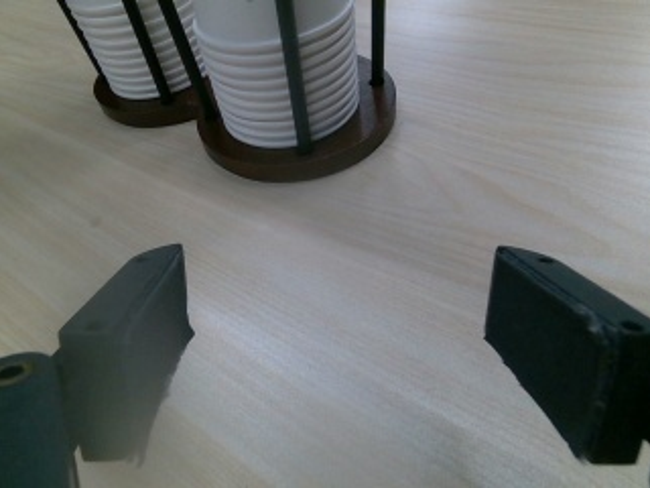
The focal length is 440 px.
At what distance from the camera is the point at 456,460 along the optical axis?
0.425 feet

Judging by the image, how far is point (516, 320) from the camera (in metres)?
0.092

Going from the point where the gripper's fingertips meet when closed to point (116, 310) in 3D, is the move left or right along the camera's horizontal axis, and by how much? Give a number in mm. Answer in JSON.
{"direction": "left", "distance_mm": 35}

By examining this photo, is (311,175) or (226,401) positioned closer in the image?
(226,401)

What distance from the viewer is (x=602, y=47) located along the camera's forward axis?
25.5 cm

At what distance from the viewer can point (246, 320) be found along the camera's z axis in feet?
0.545

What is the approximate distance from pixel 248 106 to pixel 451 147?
98mm

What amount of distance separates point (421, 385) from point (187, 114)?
197 millimetres

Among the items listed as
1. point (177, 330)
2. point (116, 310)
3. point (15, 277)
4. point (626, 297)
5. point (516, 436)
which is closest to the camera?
point (116, 310)

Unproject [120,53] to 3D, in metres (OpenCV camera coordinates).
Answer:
(-0.115, -0.107, 0.239)

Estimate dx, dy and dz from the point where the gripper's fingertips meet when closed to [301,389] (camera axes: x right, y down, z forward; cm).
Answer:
(-1.0, 4.0, 3.4)

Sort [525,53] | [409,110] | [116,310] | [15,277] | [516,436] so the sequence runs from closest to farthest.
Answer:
[116,310], [516,436], [15,277], [409,110], [525,53]

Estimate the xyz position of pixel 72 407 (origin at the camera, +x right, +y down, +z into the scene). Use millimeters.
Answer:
(-39, 25, 64)

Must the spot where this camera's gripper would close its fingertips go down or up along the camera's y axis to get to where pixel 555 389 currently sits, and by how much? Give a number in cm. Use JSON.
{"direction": "down", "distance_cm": 1.8}

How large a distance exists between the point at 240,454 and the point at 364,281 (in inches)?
2.96

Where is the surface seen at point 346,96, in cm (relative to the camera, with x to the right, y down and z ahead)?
(1.0, -7.0, 21.0)

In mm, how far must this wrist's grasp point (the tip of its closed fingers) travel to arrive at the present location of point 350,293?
58

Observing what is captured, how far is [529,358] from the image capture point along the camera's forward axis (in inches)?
3.50

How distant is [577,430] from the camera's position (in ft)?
0.252

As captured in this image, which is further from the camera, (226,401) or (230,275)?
(230,275)

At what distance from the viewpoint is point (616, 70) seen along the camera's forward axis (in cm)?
23.9

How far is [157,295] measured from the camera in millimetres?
78

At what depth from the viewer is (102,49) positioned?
24.3 centimetres

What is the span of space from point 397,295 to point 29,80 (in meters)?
0.328

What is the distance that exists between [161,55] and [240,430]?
0.669 ft

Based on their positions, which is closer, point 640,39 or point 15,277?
point 15,277

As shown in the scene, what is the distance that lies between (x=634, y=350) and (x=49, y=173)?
0.272 meters
